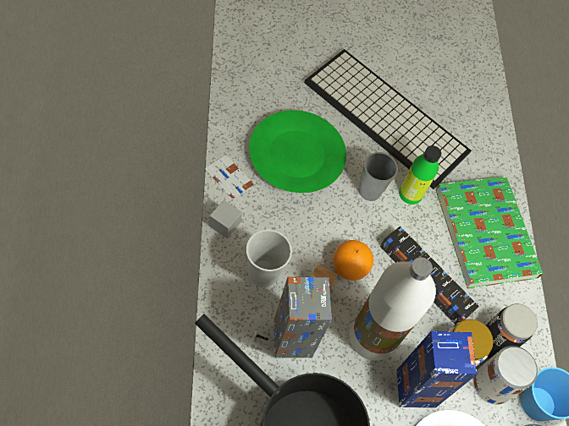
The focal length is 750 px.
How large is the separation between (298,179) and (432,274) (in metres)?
0.319

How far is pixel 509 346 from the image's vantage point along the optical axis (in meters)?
1.247

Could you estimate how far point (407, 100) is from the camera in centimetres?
158.7

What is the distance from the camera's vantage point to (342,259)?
4.393 ft

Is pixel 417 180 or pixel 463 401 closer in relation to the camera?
pixel 463 401

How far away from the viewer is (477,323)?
1.258m

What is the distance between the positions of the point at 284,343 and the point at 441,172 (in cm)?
51.7

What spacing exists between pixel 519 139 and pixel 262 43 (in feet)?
4.411

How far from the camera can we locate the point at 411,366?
1.227 meters

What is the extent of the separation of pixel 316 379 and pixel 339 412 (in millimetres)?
94

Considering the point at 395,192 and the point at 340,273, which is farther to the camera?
the point at 395,192

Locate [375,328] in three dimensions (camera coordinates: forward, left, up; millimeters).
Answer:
(1202, -147, -187)

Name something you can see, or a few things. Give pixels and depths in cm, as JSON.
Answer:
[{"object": "bottle", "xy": [393, 308], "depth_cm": 111.6}, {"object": "cup", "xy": [379, 171], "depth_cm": 145.7}, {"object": "can", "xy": [505, 374], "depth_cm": 121.8}, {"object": "keyboard", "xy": [384, 113], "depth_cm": 155.8}]

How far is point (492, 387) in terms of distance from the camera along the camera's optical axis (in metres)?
1.255

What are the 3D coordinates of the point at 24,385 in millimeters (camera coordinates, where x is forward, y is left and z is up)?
(2030, 702, -467)

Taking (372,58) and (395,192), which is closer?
(395,192)

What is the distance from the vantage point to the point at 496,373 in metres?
1.224

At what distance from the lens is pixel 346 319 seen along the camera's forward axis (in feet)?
4.426
